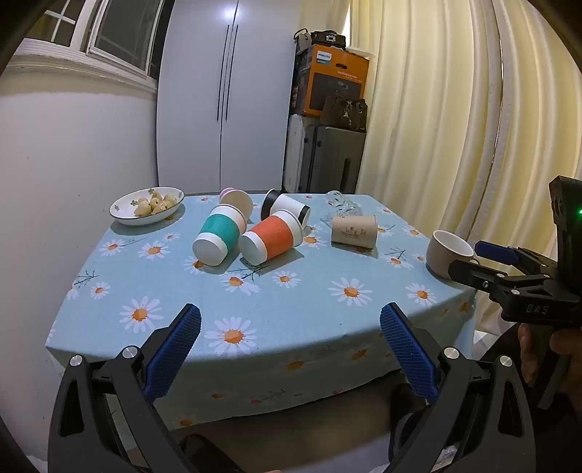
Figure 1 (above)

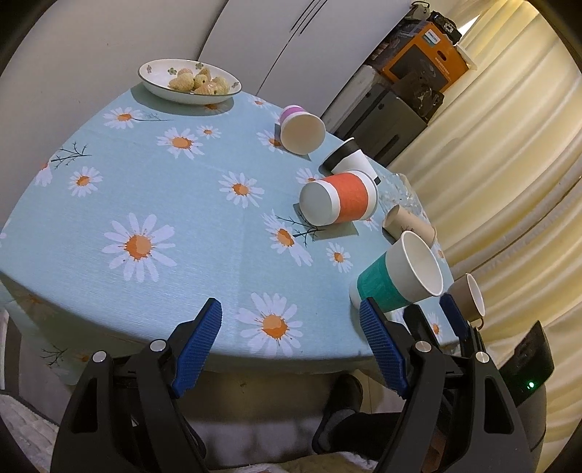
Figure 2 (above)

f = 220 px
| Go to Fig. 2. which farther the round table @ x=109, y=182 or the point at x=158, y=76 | The point at x=158, y=76 |
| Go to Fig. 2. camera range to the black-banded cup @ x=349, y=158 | 34.4 cm |
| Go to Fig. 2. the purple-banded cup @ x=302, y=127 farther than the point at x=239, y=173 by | 6.1 cm |
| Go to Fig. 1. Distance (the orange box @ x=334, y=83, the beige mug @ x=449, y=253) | 140.0 cm |
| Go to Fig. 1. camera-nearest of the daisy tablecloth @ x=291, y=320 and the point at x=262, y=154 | The daisy tablecloth @ x=291, y=320 |
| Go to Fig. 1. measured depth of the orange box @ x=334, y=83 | 121.5 cm |
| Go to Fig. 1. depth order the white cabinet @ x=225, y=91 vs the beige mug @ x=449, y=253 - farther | The white cabinet |
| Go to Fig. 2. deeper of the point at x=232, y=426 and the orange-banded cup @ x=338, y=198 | The point at x=232, y=426 |
